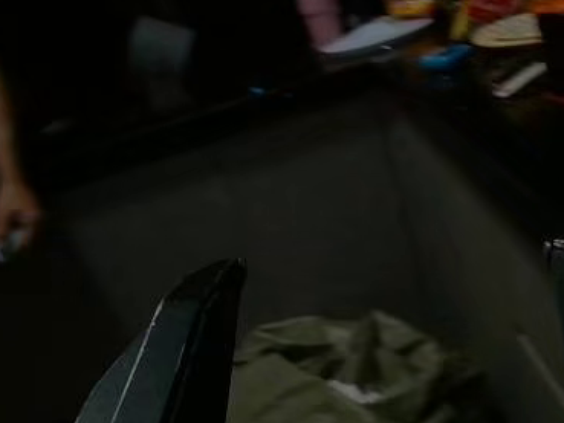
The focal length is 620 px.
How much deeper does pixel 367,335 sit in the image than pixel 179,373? 794 mm.
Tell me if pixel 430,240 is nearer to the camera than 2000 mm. Yes.
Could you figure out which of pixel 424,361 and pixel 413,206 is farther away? Pixel 413,206.
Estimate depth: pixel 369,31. 1054 mm.
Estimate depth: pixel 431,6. 981 mm.
